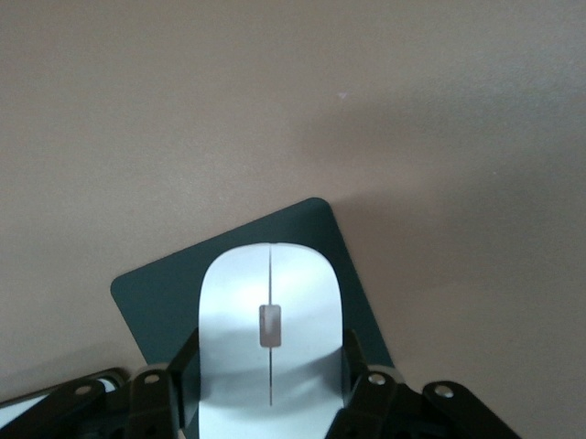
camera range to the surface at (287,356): 13.5 centimeters
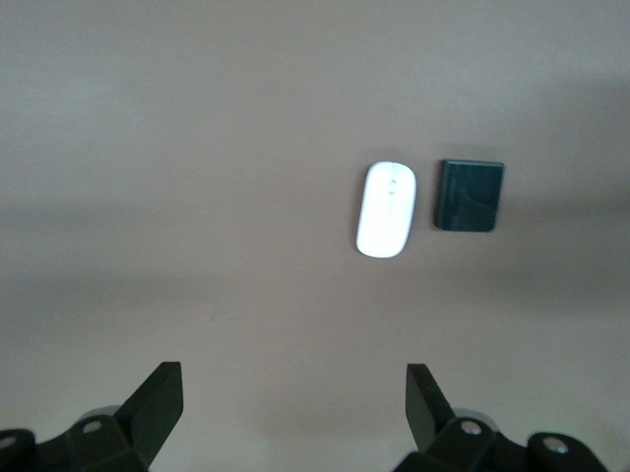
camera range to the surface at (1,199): 41.9 centimeters
